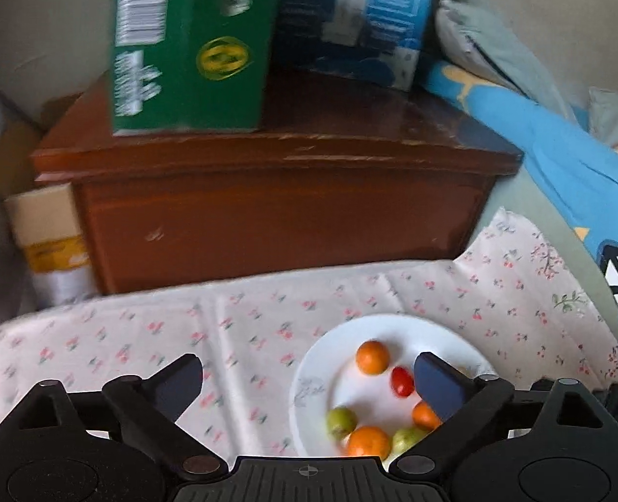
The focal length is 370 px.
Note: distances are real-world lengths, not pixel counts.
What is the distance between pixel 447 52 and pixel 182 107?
42.3 centimetres

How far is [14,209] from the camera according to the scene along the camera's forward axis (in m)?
0.350

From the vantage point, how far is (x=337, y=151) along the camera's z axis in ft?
0.968

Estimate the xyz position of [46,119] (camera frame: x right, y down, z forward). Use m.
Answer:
(-0.490, -0.254, 0.524)

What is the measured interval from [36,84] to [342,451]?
73.5cm

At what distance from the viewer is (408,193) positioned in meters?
0.369

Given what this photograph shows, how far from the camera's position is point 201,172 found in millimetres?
284

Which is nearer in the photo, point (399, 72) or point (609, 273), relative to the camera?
point (609, 273)

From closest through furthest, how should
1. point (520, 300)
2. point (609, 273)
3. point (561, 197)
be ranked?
point (609, 273)
point (561, 197)
point (520, 300)

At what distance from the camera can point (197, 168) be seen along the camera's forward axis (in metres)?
0.267

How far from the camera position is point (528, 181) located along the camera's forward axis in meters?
0.368

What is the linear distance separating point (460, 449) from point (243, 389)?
0.249 metres

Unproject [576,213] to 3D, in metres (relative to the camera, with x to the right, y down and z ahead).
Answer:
(0.276, -0.042, 0.305)

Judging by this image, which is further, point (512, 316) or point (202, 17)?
point (512, 316)

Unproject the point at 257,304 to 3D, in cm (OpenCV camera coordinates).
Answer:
(-5.1, 5.2, 35.6)

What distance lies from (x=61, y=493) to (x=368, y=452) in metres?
0.230

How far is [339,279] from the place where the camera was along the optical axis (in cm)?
39.6

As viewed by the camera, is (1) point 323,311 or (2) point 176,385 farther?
(1) point 323,311

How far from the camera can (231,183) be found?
0.984 ft

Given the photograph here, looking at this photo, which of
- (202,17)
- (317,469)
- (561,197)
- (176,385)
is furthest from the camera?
(561,197)

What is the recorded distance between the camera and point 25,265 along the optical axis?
16.29 inches

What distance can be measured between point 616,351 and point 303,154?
1.155 feet

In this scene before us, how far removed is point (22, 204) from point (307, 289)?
1.220 ft
